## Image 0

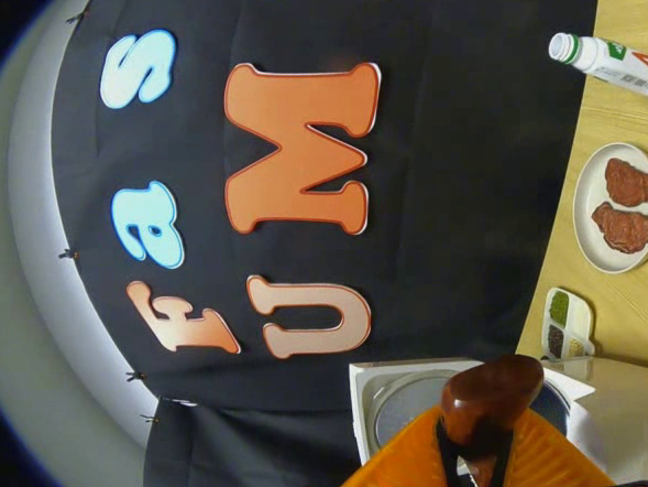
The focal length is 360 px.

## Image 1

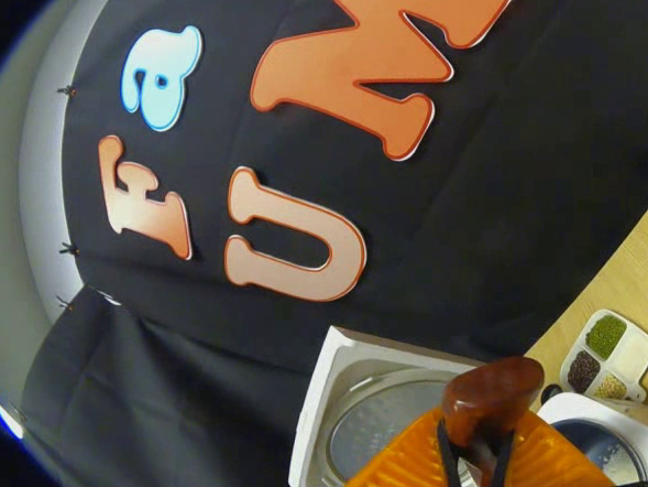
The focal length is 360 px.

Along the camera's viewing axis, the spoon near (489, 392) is 9.3 cm out.
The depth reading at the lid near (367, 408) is 29.5 cm.
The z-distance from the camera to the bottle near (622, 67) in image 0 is 22.3 cm.
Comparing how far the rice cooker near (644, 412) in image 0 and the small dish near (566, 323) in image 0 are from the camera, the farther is the small dish.
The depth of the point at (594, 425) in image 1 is 19.4 cm.
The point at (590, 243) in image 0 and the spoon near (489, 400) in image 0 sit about 52.3 cm from each other.
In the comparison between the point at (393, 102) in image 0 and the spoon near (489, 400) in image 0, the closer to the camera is the spoon near (489, 400) in image 0.
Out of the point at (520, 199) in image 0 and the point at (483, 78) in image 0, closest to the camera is the point at (483, 78) in image 0.
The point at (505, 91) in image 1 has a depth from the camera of 44.4 cm.
